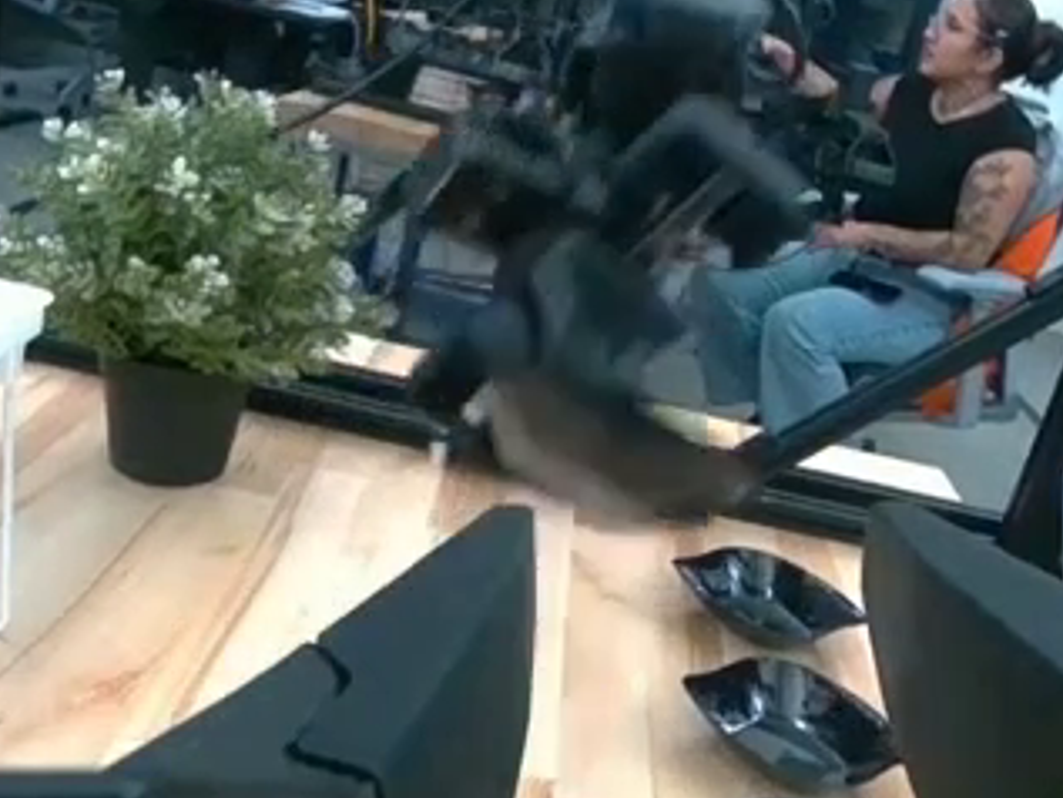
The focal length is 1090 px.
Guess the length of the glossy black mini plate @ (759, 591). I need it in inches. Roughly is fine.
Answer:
Probably 4 inches.
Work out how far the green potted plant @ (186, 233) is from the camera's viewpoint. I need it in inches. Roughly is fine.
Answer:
Approximately 21 inches.
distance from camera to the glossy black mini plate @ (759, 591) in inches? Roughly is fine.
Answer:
Around 24 inches.
